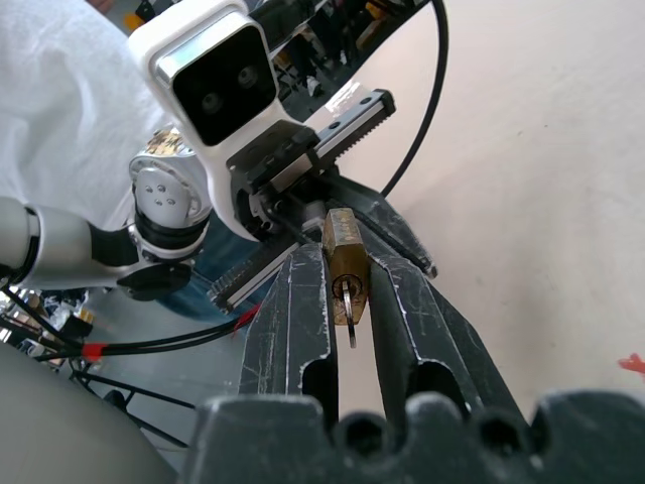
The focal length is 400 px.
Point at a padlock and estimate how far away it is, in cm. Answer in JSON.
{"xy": [345, 264], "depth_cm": 9.5}
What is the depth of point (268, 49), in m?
0.150
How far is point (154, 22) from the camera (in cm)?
13.6
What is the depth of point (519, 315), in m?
0.203
